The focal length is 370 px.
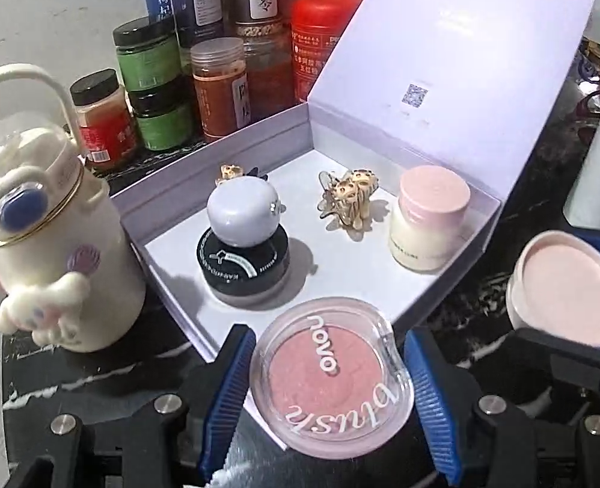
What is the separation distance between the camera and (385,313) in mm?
257

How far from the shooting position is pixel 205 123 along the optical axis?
40.1 cm

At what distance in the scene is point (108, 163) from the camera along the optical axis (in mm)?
392

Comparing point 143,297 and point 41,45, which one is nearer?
point 143,297

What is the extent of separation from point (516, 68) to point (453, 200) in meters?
0.135

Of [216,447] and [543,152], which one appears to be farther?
[543,152]

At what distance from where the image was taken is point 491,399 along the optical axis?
7.4 centimetres

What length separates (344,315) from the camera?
0.408 ft

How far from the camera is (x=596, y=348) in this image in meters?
0.094

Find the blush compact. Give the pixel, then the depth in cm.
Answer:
(331, 378), 11.1 cm

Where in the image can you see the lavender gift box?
[463, 258]

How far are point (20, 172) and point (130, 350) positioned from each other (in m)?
0.155

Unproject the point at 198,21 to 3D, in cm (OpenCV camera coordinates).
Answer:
(-12.0, -24.9, 35.3)

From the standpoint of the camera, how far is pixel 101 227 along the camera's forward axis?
199 millimetres

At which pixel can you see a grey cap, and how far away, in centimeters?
(243, 210), 23.8 centimeters

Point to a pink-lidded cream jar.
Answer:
(430, 219)

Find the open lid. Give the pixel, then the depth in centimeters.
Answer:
[463, 47], 26.4 centimeters

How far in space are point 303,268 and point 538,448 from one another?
23.4cm

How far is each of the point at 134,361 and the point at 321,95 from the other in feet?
0.979

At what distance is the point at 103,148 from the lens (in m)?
0.377

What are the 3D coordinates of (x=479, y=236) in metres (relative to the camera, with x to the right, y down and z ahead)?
(0.125, -0.005, 0.238)

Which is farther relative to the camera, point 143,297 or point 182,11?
point 182,11

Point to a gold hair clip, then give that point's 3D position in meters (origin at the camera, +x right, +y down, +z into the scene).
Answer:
(349,201), at (0.039, -0.034, 0.289)
